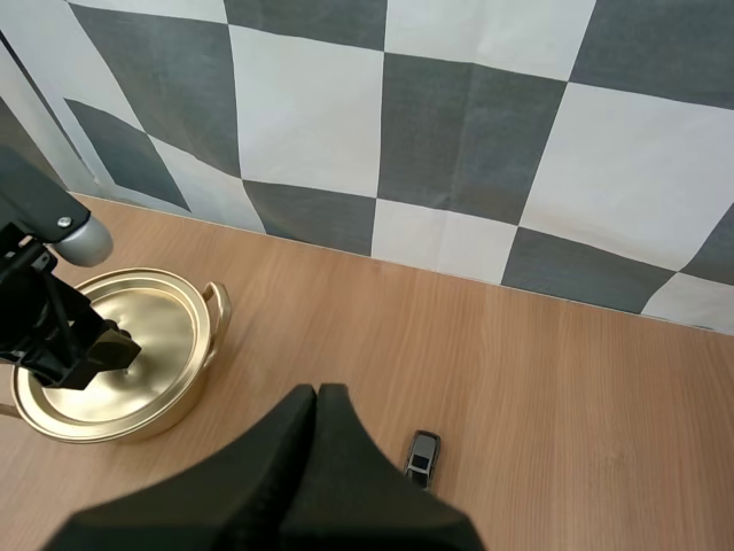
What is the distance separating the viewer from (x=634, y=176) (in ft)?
1.256

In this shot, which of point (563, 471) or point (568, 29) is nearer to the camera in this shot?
point (568, 29)

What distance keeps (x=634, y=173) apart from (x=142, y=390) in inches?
18.30

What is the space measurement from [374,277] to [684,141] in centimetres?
32.0

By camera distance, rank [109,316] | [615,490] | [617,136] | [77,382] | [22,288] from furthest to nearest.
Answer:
[109,316] → [615,490] → [617,136] → [77,382] → [22,288]

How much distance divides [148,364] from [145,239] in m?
0.227

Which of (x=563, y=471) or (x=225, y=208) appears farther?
(x=225, y=208)

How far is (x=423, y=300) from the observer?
508 mm

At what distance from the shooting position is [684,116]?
0.337 m

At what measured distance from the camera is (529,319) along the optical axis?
493 mm

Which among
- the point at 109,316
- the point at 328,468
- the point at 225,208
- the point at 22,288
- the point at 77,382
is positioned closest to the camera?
the point at 328,468

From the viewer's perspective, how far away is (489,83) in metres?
0.377

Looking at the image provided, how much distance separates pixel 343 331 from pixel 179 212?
0.378m

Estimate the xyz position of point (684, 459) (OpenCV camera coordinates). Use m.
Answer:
(0.290, 0.166, 0.406)

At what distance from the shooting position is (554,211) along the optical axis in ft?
1.435

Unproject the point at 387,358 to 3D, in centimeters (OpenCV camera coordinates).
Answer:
(1.8, 8.2, 46.6)

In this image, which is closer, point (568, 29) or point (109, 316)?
point (568, 29)

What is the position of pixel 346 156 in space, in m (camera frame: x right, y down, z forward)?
(-0.024, -0.131, 0.472)

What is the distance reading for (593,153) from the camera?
0.383m

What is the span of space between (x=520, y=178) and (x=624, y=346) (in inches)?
8.53

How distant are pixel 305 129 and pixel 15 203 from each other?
27.1 centimetres

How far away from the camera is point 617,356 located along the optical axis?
46.6 cm

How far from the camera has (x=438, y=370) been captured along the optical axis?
1.504 feet
